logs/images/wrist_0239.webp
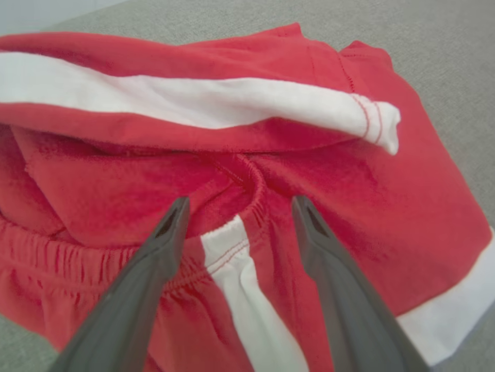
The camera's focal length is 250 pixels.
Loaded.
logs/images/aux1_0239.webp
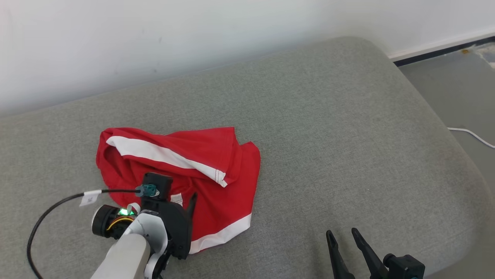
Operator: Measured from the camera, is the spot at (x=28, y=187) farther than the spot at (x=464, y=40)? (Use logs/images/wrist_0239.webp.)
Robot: no
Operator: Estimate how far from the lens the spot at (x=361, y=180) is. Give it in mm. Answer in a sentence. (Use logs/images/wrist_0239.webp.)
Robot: The depth of the spot at (x=361, y=180) is 134 mm.
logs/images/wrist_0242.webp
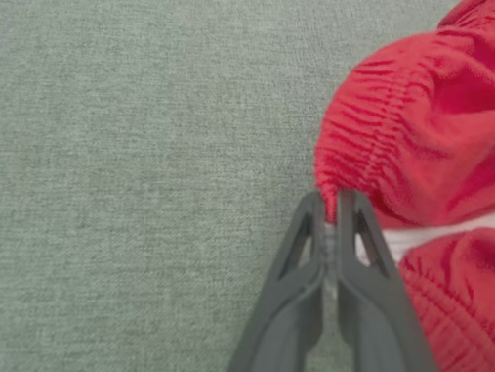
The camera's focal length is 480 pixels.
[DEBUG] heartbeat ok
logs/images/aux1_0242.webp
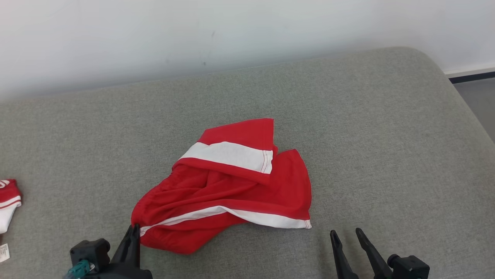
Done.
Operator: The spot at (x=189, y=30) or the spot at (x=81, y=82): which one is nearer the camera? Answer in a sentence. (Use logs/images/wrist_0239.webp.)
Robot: In the comparison between the spot at (x=189, y=30) and the spot at (x=81, y=82), the closer to the camera is the spot at (x=81, y=82).
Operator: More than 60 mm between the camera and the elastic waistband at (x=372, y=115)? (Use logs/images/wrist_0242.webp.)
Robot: yes
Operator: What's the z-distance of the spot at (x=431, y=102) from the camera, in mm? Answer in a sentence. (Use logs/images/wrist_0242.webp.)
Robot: The camera is separated from the spot at (x=431, y=102) by 127 mm.
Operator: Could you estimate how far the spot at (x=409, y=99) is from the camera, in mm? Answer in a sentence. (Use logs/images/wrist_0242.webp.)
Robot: Looking through the camera, the spot at (x=409, y=99) is about 124 mm away.
